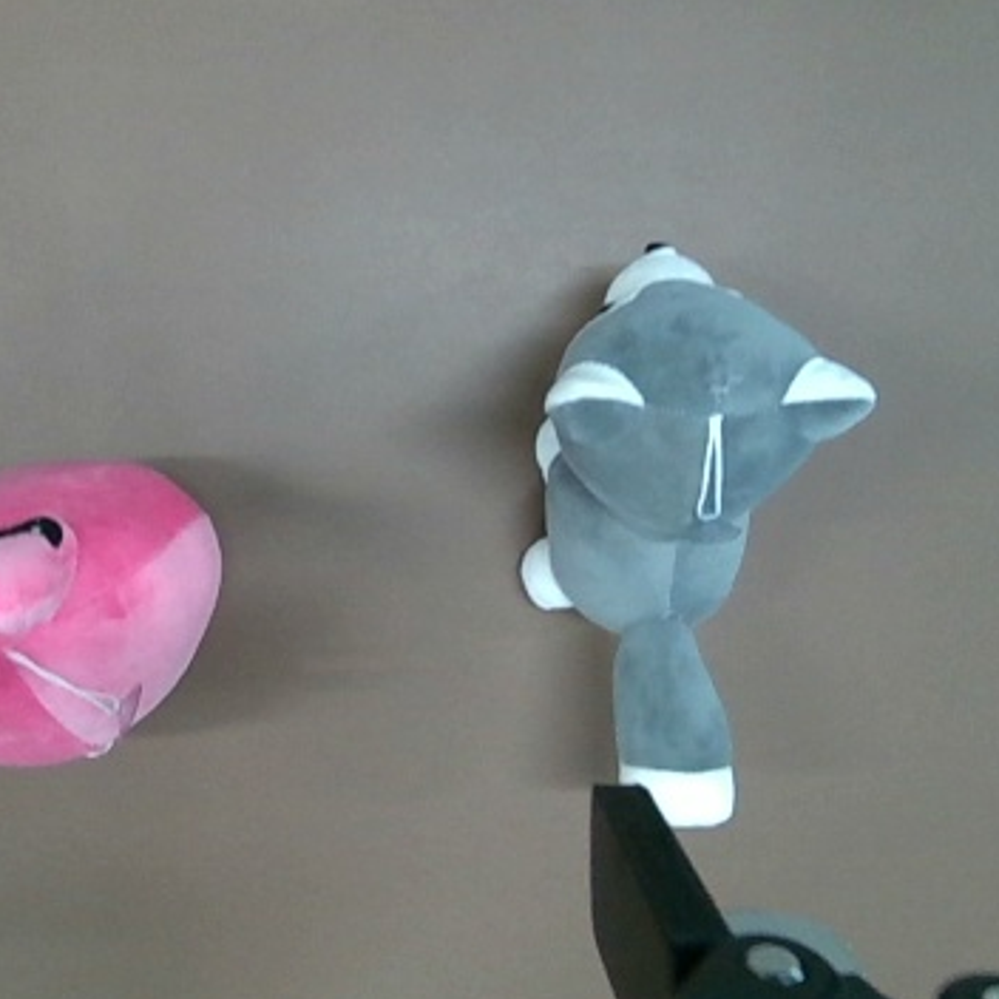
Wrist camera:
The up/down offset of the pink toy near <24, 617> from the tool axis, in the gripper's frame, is 2.2 inches down.
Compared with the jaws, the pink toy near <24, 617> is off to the left.
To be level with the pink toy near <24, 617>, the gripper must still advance 10.6 inches.
